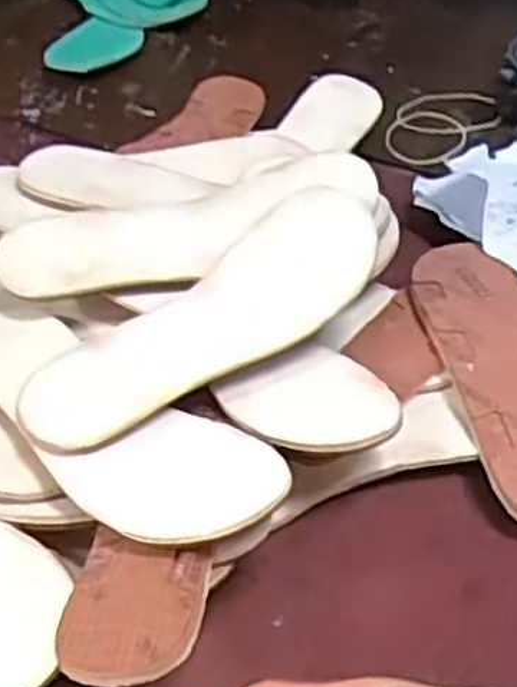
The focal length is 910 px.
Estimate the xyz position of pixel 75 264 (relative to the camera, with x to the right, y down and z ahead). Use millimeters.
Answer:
(-104, -43, 544)

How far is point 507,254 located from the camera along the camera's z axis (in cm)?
61.6

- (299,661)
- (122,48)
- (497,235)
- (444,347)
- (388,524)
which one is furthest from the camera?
(122,48)

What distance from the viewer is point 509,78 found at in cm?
80.7

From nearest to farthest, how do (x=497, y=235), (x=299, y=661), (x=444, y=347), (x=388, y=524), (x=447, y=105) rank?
(x=299, y=661) < (x=388, y=524) < (x=444, y=347) < (x=497, y=235) < (x=447, y=105)

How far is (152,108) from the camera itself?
85.7cm

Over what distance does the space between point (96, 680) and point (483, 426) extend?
254 mm

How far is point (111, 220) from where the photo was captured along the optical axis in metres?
0.570

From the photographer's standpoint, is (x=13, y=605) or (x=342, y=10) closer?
(x=13, y=605)

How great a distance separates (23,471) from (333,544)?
16.8 centimetres

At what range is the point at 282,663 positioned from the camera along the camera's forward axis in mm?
437

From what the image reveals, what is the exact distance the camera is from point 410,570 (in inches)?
18.50

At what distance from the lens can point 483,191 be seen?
0.627 m

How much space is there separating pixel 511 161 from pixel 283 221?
245 mm

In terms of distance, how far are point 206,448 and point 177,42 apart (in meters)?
0.595

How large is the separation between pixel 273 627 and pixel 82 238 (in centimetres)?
25.7

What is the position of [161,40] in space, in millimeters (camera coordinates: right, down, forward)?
(-92, -292, 947)

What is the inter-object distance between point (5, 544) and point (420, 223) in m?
0.381

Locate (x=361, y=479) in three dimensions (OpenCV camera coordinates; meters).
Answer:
(0.057, 0.076, 0.501)

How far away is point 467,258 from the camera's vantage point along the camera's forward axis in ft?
1.961

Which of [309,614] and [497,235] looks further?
[497,235]

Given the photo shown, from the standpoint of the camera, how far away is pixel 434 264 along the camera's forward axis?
1.953 feet

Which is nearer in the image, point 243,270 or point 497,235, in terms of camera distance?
point 243,270
